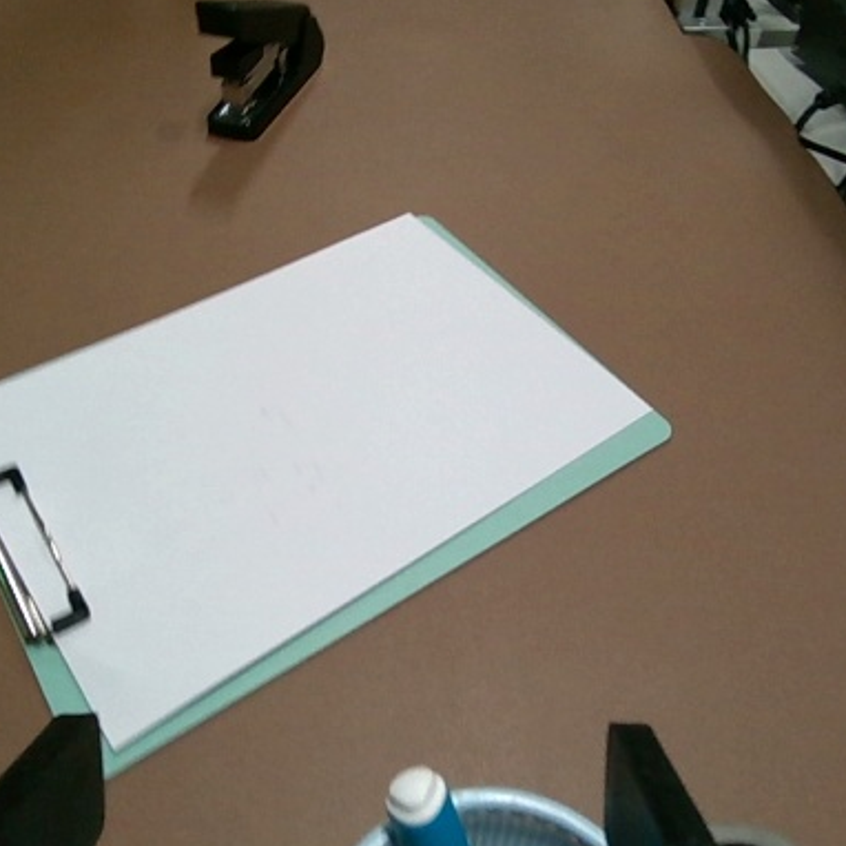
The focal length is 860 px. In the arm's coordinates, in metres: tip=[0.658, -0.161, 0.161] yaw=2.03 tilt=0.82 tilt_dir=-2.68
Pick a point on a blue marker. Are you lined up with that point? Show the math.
Blue marker: pixel (426, 822)
Spot straight below the gripper: (376, 836)
Error right in the picture ≈ 0.013 m
Error up in the picture ≈ -0.002 m
Picture right, in the arm's axes = (cos(yaw), sin(yaw)) = (cos(2.03), sin(2.03)) = (-0.443, 0.896)
Picture up, in the arm's axes = (-sin(yaw), cos(yaw)) = (-0.896, -0.443)
Move = error right × picture right + error up × picture up = 0.013 × (-0.443, 0.896) + (-0.002) × (-0.896, -0.443) = (-0.004, 0.013) m
Target = tip + move = (0.658, -0.161) + (-0.004, 0.013) = (0.654, -0.148) m
Length of the move = √((-0.004)² + 0.013²) = 0.014 m
Lined up (within 0.02 m)? 0.014 < 0.02, so yes
